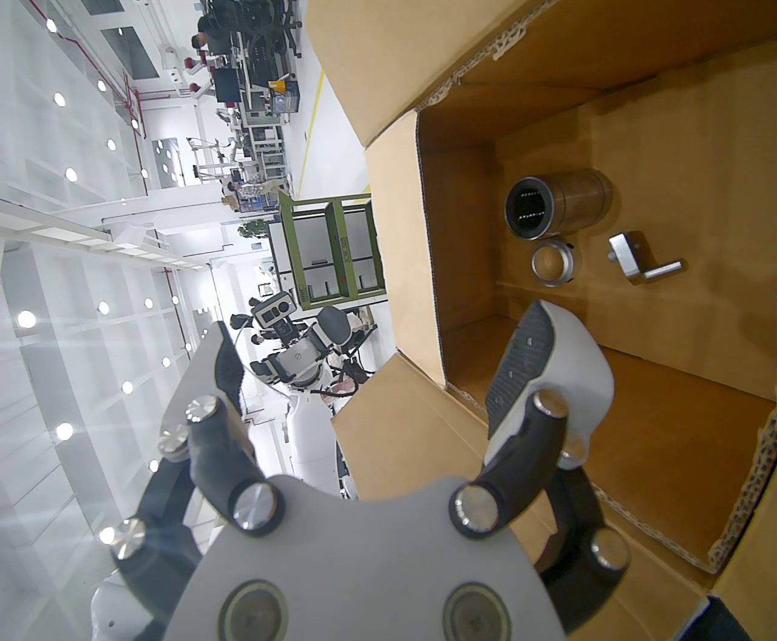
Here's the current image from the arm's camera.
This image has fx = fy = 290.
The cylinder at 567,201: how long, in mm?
It comes to about 85 mm.
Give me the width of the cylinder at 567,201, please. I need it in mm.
Probably around 44 mm.
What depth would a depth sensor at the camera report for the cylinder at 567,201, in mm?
206 mm.
